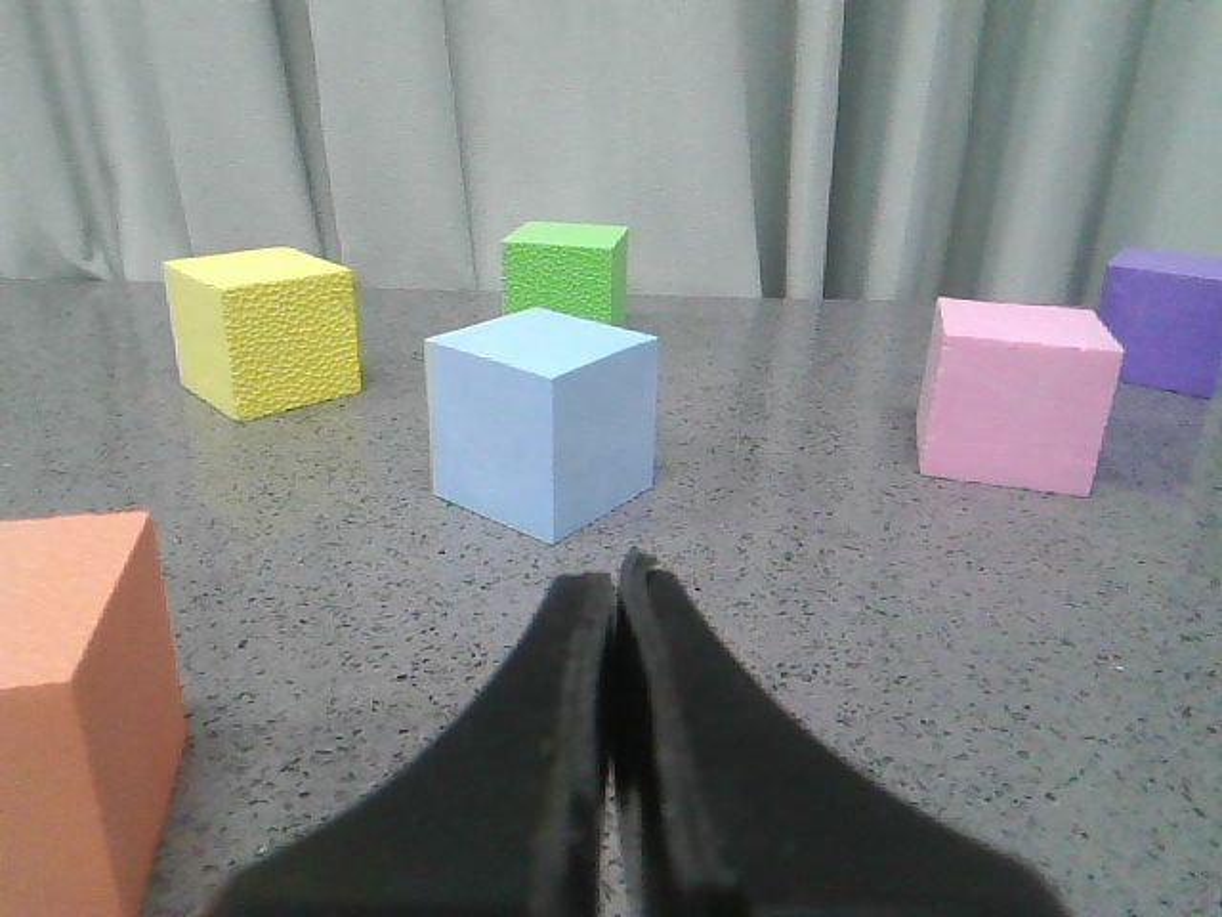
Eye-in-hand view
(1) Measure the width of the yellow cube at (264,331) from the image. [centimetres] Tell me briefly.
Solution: Edge to edge, the yellow cube at (264,331) spans 8.5 centimeters.
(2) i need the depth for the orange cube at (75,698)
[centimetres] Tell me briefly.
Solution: The orange cube at (75,698) has a depth from the camera of 15.5 centimeters.
